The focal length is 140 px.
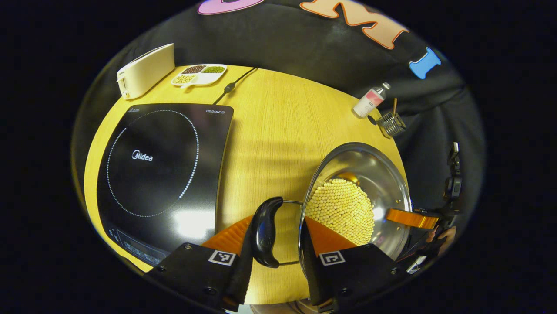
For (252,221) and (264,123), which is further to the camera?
(264,123)

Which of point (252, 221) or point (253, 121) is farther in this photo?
point (253, 121)

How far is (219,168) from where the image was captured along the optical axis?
0.572 feet

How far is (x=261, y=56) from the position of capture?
1.121ft

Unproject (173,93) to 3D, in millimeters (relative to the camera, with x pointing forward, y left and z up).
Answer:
(251, 282, 204)

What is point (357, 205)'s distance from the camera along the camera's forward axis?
0.683 ft

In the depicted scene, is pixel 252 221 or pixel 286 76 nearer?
pixel 252 221

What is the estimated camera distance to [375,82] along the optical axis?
36.9cm

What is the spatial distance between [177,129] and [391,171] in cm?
37.6

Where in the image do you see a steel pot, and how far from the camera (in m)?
(374, 174), 0.210 m

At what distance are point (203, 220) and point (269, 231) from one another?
95 millimetres

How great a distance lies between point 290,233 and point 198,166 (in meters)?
0.188

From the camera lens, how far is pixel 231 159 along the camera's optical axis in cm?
23.3

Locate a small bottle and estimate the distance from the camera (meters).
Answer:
(370, 100), 0.333 meters

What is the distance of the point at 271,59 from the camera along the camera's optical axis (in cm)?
35.4

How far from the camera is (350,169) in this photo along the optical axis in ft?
0.701

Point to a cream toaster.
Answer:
(145, 69)

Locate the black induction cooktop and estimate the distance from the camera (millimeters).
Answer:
(161, 166), 146 millimeters

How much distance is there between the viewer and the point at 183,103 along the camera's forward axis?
0.191 metres

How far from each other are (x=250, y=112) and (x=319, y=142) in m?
0.176

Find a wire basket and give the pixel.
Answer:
(392, 124)

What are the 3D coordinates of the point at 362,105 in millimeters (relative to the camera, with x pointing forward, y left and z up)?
(368, -280, 206)
